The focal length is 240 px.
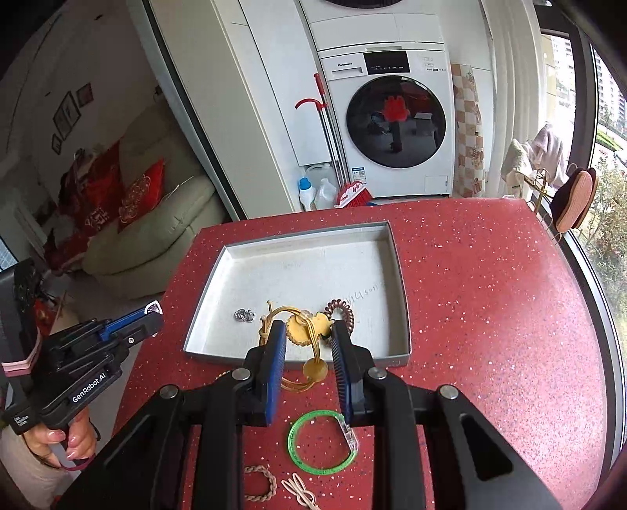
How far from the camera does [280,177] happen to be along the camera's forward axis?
1.014 metres

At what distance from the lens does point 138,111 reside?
4.619 feet

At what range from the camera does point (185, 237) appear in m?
0.933

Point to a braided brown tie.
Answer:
(261,483)

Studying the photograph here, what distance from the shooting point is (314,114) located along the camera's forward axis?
1.034 metres

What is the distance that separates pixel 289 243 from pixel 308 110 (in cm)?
96.6

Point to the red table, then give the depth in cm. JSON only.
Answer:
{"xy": [490, 314], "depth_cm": 24.1}

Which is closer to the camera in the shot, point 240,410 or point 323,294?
point 240,410

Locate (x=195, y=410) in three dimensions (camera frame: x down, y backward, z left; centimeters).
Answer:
(4.5, -6.1, 3.5)

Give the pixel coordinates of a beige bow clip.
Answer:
(300, 490)

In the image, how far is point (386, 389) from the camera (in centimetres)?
6.6

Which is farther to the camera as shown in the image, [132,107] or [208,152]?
[132,107]

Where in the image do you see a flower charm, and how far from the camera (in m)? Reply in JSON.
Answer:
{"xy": [302, 332], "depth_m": 0.127}

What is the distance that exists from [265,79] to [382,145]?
67.2cm

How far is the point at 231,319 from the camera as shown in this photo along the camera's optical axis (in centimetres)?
35.3

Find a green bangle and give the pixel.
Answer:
(323, 443)

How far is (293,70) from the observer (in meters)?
0.852

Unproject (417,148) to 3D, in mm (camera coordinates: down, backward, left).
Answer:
(-608, -1025, -563)

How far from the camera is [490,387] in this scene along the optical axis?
0.187m

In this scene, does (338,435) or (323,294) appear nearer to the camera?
(338,435)

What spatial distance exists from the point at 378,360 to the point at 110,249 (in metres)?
1.463

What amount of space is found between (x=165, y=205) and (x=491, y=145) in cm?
175.7
